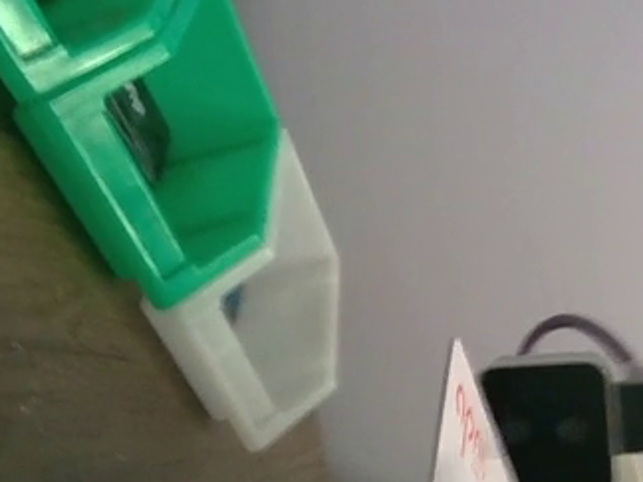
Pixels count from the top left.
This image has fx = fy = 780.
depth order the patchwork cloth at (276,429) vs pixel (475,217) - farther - no patchwork cloth in view
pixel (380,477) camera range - 29.8 inches
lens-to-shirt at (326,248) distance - not in view
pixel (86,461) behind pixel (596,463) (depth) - 5.9 inches
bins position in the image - (112,58)
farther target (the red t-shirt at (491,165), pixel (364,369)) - not in the image
